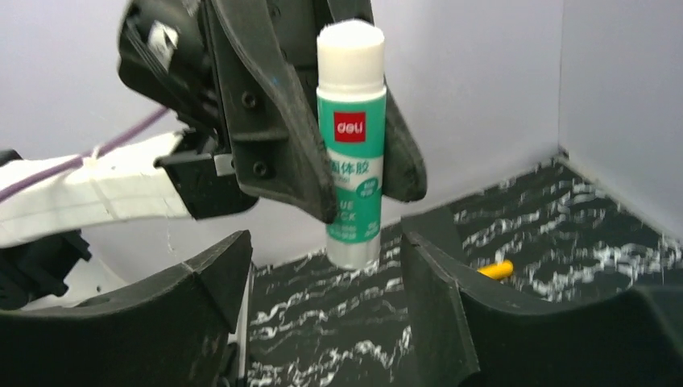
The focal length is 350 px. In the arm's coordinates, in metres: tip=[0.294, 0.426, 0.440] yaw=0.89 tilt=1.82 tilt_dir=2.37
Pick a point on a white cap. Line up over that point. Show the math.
White cap: at (349, 39)
Going straight down, the gripper lands at: (323, 238)
Error right in the image ≈ 0.034 m
Error up in the image ≈ -0.019 m, after correcting for the viewing angle (in raw pixels, the point is above the landing spot)
Image right, in the arm's axes = (cos(yaw), sin(yaw)) = (cos(0.89), sin(0.89)) = (0.629, 0.777)
Image up, in the arm's axes = (-sin(yaw), cos(yaw)) = (-0.777, 0.629)
Move = error right · image right + error up · image up = 0.034 · (0.629, 0.777) + (-0.019) · (-0.777, 0.629) = (0.036, 0.014) m
New position = tip + move = (0.294, 0.426) + (0.036, 0.014) = (0.330, 0.440) m
Length of the move = √(0.036² + 0.014²) = 0.039 m
Lined up before moving (within 0.02 m)? 0.039 ≥ 0.02, so no
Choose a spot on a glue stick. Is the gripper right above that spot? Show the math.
Glue stick: at (352, 89)
Going straight down, the gripper lands at: (323, 238)
Error right in the image ≈ 0.031 m
Error up in the image ≈ -0.021 m, after correcting for the viewing angle (in raw pixels, the point is above the landing spot)
Image right, in the arm's axes = (cos(yaw), sin(yaw)) = (cos(0.89), sin(0.89)) = (0.629, 0.777)
Image up, in the arm's axes = (-sin(yaw), cos(yaw)) = (-0.777, 0.629)
Move = error right · image right + error up · image up = 0.031 · (0.629, 0.777) + (-0.021) · (-0.777, 0.629) = (0.036, 0.011) m
New position = tip + move = (0.294, 0.426) + (0.036, 0.011) = (0.330, 0.437) m
Length of the move = √(0.036² + 0.011²) = 0.038 m
Lined up (within 0.02 m)? 0.038 ≥ 0.02, so no
